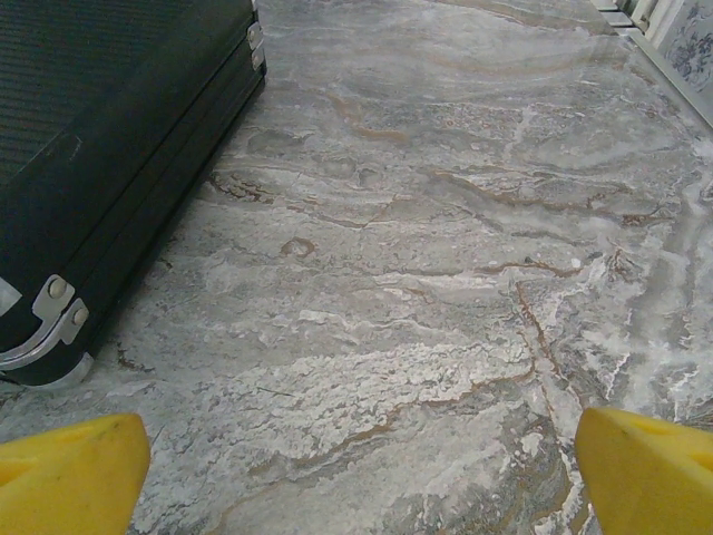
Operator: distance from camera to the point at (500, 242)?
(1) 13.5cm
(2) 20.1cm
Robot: 2
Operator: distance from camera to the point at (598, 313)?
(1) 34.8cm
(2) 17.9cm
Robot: 2
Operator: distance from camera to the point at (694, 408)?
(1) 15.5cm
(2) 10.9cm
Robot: 1
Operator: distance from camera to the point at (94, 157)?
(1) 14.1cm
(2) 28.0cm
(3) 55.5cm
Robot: 1
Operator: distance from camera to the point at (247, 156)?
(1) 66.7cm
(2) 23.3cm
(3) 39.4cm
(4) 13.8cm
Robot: 2
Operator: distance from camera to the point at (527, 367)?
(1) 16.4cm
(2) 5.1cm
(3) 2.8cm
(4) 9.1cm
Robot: 1
